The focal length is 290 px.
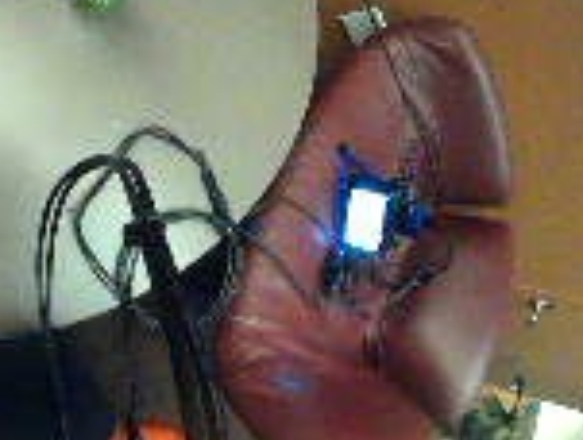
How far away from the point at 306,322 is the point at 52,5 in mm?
496

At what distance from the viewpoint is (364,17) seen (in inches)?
24.16

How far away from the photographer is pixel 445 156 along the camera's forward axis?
677 mm

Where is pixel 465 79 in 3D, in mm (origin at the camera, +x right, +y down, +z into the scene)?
(366, -291, 530)

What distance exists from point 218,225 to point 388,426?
35.8 cm

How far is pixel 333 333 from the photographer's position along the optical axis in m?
0.470

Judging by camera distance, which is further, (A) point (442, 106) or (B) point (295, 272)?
(A) point (442, 106)

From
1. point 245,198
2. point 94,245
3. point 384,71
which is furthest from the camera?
point 384,71

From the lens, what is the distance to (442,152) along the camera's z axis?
677mm

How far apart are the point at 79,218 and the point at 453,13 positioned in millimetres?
753

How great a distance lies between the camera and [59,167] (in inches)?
8.40

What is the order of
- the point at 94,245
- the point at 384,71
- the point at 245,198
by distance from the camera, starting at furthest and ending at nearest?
the point at 384,71
the point at 245,198
the point at 94,245

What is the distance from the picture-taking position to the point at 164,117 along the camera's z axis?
292 millimetres

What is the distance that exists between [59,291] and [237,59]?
1.161 feet

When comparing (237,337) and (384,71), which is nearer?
(237,337)

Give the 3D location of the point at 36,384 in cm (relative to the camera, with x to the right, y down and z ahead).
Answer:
(-22.6, 14.9, 17.4)

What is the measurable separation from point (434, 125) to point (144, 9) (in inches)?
24.01

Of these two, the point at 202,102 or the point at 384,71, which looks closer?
the point at 202,102

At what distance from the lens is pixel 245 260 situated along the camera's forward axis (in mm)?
373

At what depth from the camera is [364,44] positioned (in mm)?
532

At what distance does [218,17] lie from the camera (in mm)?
337

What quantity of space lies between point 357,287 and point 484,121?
455 millimetres

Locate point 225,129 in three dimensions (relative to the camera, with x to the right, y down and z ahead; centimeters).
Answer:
(-8.0, -11.5, 35.3)
